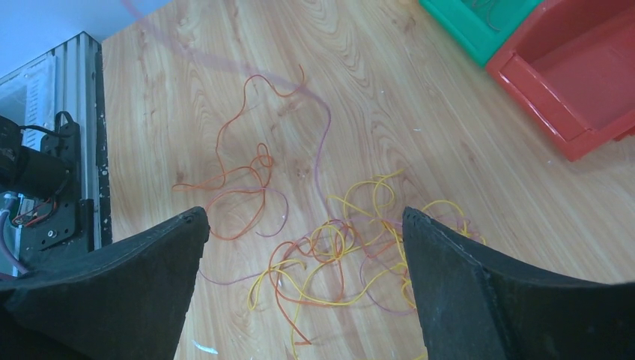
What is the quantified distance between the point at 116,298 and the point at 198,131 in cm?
38.8

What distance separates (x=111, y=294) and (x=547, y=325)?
9.6 centimetres

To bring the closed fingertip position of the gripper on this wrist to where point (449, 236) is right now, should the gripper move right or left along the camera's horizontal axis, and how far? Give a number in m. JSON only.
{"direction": "right", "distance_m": 0.050}

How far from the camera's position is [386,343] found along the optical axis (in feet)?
0.955

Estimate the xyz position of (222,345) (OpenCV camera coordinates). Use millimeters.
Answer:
(-96, 175, 335)

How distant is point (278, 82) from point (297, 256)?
229 mm

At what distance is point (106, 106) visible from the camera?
1.707 feet

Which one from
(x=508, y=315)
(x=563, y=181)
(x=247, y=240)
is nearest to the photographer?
(x=508, y=315)

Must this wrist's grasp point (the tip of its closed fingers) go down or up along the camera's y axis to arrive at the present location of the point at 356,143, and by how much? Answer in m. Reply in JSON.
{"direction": "up", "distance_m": 0.057}

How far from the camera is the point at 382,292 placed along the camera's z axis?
306 mm

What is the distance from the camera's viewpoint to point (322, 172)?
367 mm

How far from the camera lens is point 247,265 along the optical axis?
35.6cm

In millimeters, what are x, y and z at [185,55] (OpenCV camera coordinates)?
(-204, -194, 505)

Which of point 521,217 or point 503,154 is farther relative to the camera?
point 503,154

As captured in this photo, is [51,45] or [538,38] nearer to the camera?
[538,38]

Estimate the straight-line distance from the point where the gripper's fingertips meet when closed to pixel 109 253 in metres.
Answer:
0.078

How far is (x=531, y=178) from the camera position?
0.985ft

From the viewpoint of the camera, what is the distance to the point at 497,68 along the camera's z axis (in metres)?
0.308

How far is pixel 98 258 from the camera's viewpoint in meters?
0.087

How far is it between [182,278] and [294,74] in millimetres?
351

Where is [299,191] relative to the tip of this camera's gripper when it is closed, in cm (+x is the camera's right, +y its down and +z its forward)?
(-1.1, -0.3, 21.8)

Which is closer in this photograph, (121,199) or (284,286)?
(284,286)

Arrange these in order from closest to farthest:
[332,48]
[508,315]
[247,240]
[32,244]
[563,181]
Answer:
[508,315] < [563,181] < [247,240] < [332,48] < [32,244]

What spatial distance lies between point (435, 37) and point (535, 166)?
187 mm

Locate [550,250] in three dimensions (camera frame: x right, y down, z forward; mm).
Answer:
(205, 63, 277)

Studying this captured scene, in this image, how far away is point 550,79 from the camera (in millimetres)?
321

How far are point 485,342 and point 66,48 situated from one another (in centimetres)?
79.6
